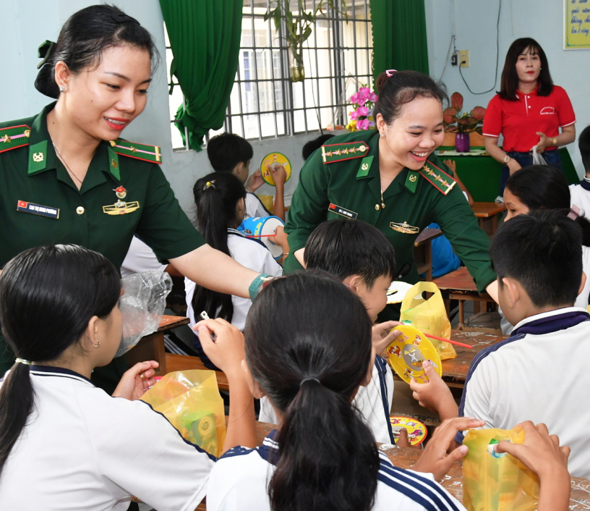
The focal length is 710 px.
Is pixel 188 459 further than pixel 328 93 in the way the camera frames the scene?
No

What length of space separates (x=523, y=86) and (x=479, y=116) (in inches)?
52.0

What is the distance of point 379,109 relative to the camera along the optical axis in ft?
7.65

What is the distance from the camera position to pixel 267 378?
3.15ft

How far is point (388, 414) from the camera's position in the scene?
155 cm

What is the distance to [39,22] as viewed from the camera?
12.6ft

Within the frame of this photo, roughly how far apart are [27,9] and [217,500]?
3.63 meters

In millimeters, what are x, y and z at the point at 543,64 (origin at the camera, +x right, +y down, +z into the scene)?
(1674, -1290, 4851)

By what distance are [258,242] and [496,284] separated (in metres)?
1.22

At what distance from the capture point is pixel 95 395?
1.18 metres

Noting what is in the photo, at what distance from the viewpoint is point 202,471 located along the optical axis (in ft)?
4.09

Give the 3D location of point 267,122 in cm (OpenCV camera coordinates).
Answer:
(-24, -112, 598)

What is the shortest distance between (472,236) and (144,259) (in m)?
1.59

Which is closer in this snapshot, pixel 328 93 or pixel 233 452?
pixel 233 452

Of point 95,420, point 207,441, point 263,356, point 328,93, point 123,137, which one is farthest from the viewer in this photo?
point 328,93

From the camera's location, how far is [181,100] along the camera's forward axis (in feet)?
16.6

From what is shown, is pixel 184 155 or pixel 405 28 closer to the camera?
pixel 184 155

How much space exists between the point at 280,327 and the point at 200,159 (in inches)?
168

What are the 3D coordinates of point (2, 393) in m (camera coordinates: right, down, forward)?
(-0.48, 0.23, 1.15)

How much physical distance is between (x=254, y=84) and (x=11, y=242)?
176 inches

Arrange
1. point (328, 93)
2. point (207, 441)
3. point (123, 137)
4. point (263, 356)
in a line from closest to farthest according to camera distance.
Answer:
1. point (263, 356)
2. point (207, 441)
3. point (123, 137)
4. point (328, 93)

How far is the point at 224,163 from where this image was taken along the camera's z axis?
169 inches

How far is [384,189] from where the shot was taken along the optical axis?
2.43 meters
